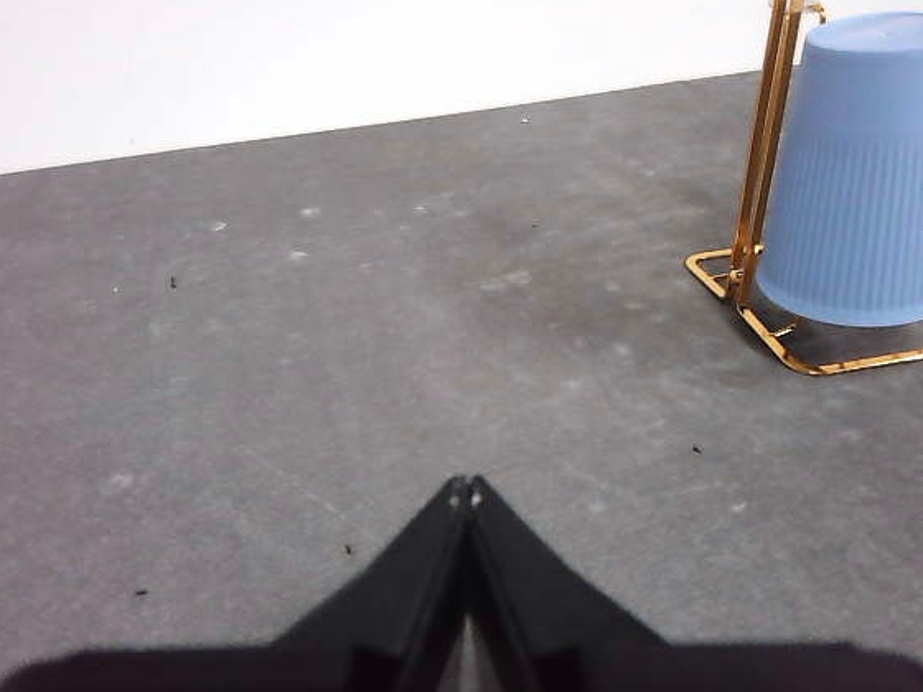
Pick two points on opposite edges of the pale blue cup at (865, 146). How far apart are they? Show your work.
True size ≈ 12.2 cm
Endpoints: (858, 325), (871, 16)
Size in pixels = √((871 − 858)² + (325 − 16)²) = 309 px
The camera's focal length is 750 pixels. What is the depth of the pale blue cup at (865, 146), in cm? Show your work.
Distance = focal length × true size ÷ size in pixels = 750 × 12.2 ÷ 309 = 29.6 cm
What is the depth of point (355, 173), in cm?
61.6
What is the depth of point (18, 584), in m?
0.278
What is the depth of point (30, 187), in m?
0.634
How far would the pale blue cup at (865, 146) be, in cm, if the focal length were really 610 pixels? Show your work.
Distance = focal length × true size ÷ size in pixels = 610 × 12.2 ÷ 309 = 24.1 cm
